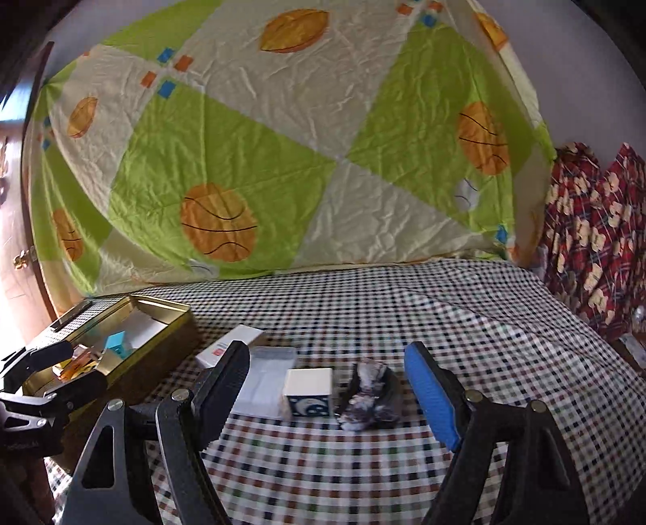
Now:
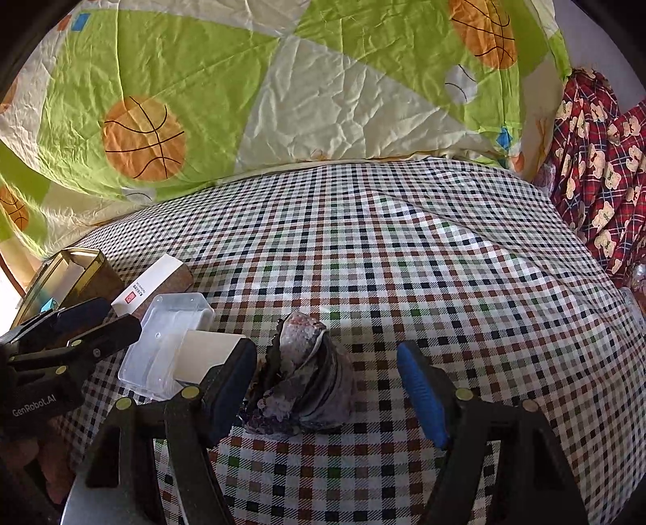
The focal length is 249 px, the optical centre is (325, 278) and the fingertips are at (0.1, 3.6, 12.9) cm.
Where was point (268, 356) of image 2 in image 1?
[351, 379]
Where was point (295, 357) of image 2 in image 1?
[370, 378]
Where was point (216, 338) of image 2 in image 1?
[312, 372]
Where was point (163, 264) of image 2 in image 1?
[245, 330]
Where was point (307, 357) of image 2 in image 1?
[378, 377]
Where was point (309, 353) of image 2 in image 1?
[379, 375]
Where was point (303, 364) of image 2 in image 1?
[376, 381]
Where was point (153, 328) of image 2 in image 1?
[253, 369]
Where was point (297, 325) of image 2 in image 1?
[368, 363]
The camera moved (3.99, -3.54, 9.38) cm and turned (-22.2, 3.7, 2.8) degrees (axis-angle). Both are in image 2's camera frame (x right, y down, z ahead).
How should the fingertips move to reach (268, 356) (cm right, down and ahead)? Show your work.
In image 1: (351, 379)
Lens distortion: too large to triangulate
Depth: about 12.0 cm
Right of the camera: about -2.9 cm
Down from the camera: about 4.0 cm
Offset = (right, down, depth) - fingertips = (-2.9, 4.0, 12.0) - (0.1, 3.6, 12.9) = (-3.0, 0.4, -0.9) cm
Between the fingers? maybe
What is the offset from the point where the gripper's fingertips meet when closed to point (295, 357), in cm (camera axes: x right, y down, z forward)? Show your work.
In image 1: (370, 378)
Lens distortion: too large to triangulate
Depth: about 11.4 cm
Right of the camera: about -1.5 cm
Down from the camera: about 3.8 cm
Offset = (right, down, depth) - fingertips = (-1.5, 3.8, 11.4) - (0.1, 3.6, 12.9) = (-1.6, 0.2, -1.5) cm
Between the fingers? yes
